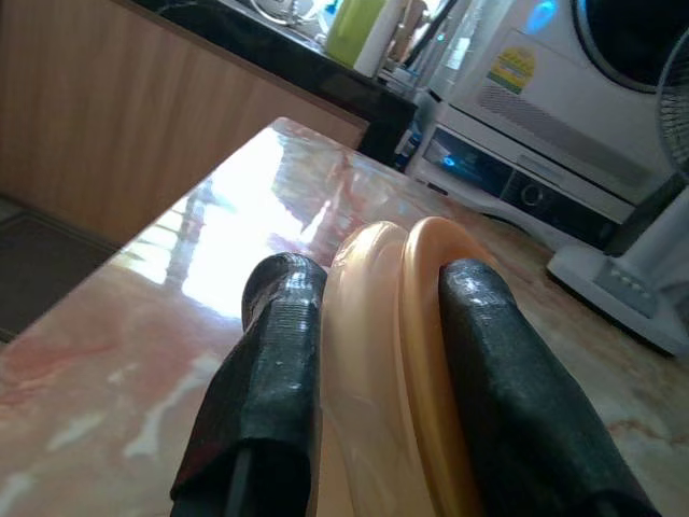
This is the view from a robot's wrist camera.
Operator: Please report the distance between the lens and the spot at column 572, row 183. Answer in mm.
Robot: approx. 957mm
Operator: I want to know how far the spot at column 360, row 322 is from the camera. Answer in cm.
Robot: approx. 7.4cm
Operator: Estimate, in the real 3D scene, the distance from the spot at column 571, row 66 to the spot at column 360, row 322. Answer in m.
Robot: approx. 0.936m
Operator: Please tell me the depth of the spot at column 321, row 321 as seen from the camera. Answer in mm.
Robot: approx. 74mm
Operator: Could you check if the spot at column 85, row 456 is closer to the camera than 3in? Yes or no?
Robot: no
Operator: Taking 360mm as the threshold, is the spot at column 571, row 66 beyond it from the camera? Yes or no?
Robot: yes
